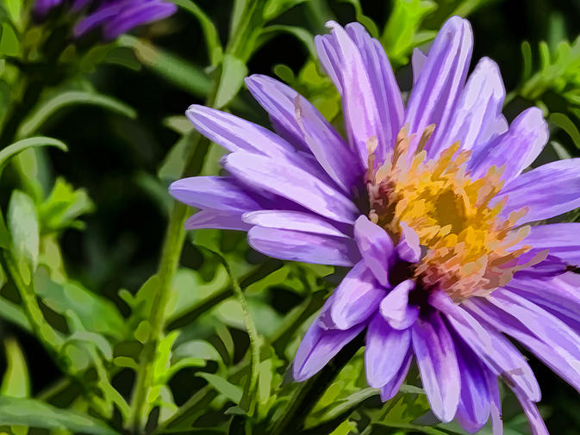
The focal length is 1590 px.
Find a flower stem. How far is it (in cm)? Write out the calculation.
Pixel: (162, 290)
Opposite edges: (131, 430), (198, 138)
Size in pixels = √((198 − 131)² + (430 − 138)²) = 300 px
True size ≈ 2.5 cm
Distance from the camera = focal length × true size ÷ size in pixels = 1590 × 2.5 ÷ 300 = 13.2 cm
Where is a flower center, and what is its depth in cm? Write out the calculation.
Pixel: (448, 218)
Opposite edges: (391, 156), (507, 282)
Size in pixels = √((507 − 391)² + (282 − 156)²) = 171 px
True size ≈ 1.3 cm
Distance from the camera = focal length × true size ÷ size in pixels = 1590 × 1.3 ÷ 171 = 12.1 cm
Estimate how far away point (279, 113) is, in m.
0.117
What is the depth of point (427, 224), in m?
0.123
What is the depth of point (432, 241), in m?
0.123
